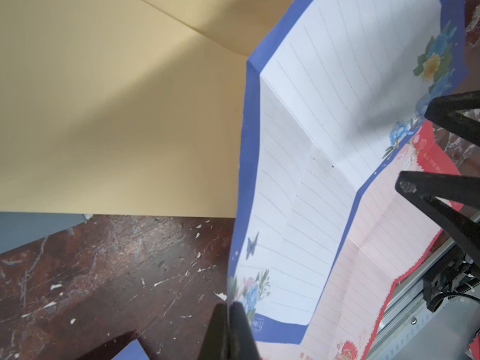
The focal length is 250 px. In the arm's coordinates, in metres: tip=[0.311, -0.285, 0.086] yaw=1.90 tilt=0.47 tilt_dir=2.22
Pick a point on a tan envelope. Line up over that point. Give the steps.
Tan envelope: pixel (88, 107)
Going straight down, the gripper lands at: (182, 224)
Error right in the image ≈ -0.040 m
Error up in the image ≈ 0.070 m
Image right, in the arm's axes = (cos(yaw), sin(yaw)) = (cos(1.90), sin(1.90)) = (-0.323, 0.946)
Image up, in the arm's axes = (-sin(yaw), cos(yaw)) = (-0.946, -0.323)
Move = error right · image right + error up · image up = -0.040 · (-0.323, 0.946) + 0.070 · (-0.946, -0.323) = (-0.053, -0.060) m
Goal = tip + move = (0.311, -0.285) + (-0.053, -0.060) = (0.258, -0.345) m
Distance to move = √((-0.053)² + (-0.060)²) = 0.080 m
Lined up before the move (within 0.02 m)? 0.080 ≥ 0.02, so no
